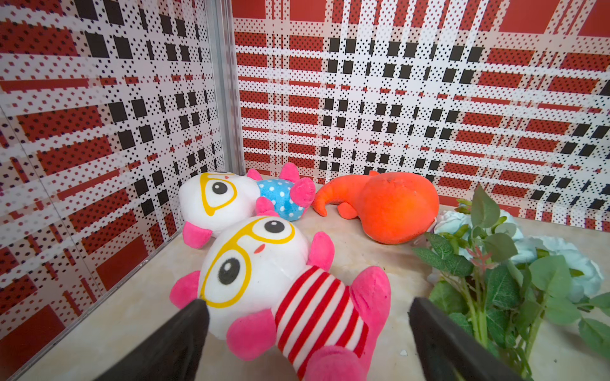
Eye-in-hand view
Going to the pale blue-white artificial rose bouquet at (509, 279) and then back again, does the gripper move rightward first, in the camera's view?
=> yes
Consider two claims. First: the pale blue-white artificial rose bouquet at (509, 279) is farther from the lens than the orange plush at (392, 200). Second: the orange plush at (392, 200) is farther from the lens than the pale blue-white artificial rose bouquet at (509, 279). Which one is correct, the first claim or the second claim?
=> the second claim
